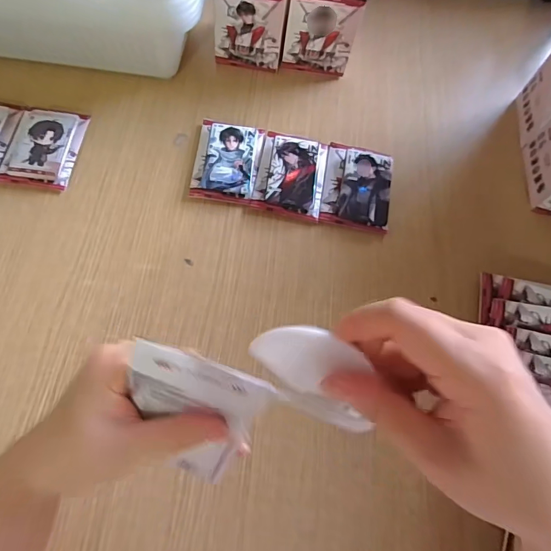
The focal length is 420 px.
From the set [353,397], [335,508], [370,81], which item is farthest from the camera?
[370,81]

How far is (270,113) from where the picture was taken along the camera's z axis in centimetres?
50.6

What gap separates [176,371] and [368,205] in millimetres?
299

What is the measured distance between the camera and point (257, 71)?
522 mm

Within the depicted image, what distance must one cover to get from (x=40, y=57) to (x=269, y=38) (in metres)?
0.281

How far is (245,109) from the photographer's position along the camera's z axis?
50.2cm

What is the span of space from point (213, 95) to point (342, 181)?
0.199m

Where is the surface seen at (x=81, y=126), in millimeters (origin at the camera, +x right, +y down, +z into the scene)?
(-220, -170, 453)

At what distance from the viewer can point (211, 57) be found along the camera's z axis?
20.63 inches

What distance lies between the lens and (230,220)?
0.445 metres

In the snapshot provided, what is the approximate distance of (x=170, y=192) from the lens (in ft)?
1.476

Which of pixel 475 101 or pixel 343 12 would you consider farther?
pixel 475 101

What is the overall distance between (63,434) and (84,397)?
0.075ft

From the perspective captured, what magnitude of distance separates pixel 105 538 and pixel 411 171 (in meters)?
0.459

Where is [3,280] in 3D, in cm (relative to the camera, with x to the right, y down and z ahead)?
(-26.5, 0.3, 40.3)

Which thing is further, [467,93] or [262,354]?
[467,93]

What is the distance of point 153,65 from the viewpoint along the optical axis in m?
0.472

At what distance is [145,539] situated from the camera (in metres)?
0.346

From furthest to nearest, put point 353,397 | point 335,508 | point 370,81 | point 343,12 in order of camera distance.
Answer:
1. point 370,81
2. point 343,12
3. point 335,508
4. point 353,397

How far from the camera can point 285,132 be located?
495mm

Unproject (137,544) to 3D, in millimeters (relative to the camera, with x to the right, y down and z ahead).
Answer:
(-107, 203, 344)

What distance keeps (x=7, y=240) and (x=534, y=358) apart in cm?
50.5

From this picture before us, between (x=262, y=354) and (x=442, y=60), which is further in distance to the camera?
(x=442, y=60)
